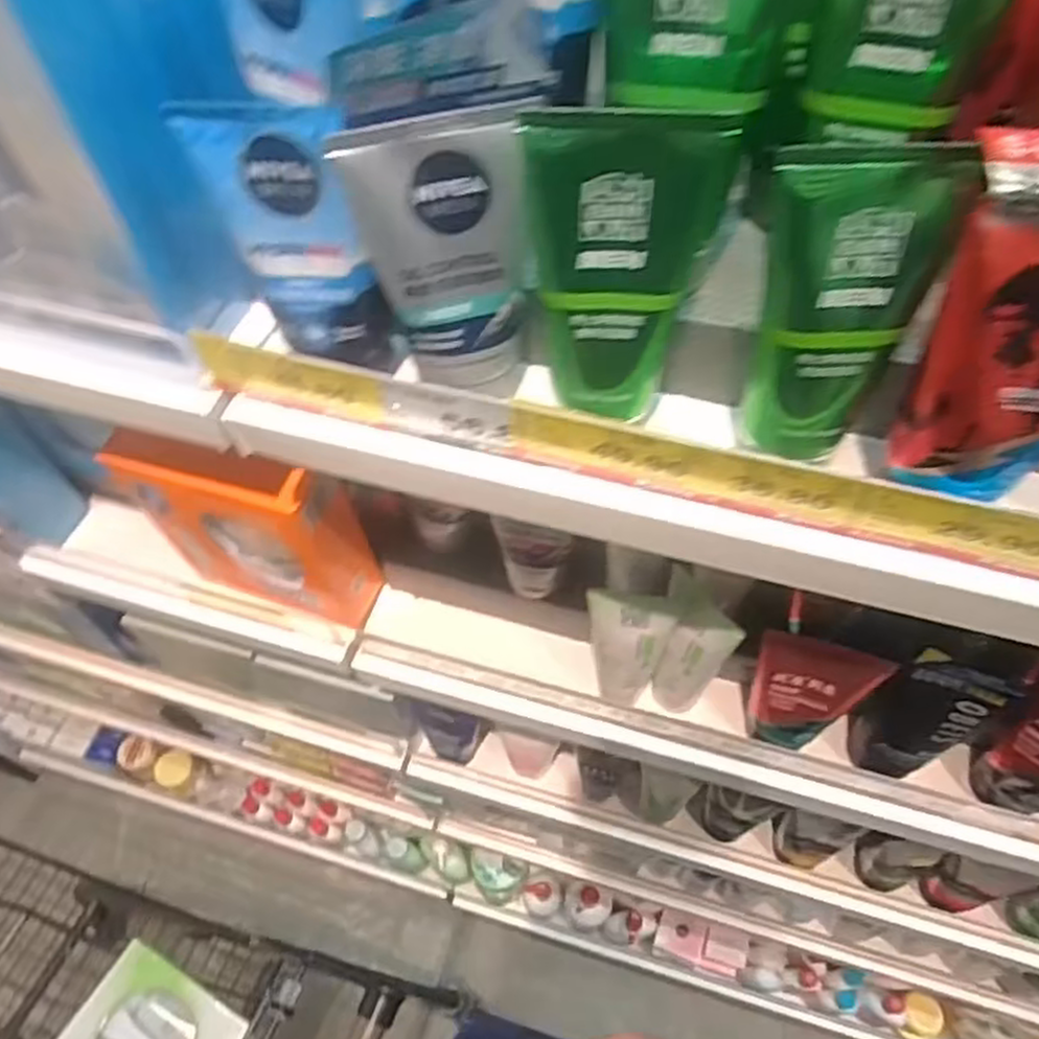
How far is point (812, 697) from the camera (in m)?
0.498
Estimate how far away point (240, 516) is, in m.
0.539
